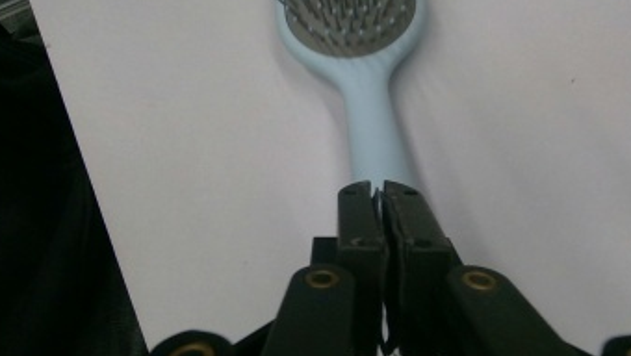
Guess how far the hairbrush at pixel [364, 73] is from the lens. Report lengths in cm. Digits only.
18.0
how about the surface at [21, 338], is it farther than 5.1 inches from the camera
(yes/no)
Yes
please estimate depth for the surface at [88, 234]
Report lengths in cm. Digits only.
24.7
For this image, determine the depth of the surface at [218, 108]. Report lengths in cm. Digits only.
20.4
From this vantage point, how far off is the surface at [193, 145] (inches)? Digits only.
7.8
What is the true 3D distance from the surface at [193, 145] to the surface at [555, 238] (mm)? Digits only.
169
